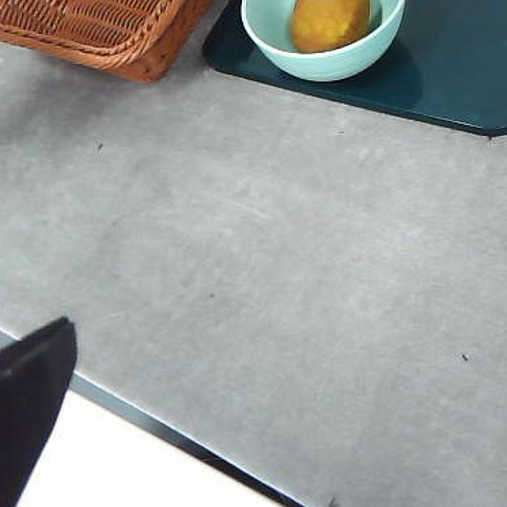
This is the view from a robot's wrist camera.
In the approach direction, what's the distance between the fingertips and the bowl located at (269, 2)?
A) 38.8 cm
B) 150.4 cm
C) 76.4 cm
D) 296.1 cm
A
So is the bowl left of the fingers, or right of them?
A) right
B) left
B
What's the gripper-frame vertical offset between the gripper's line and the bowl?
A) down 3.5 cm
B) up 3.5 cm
B
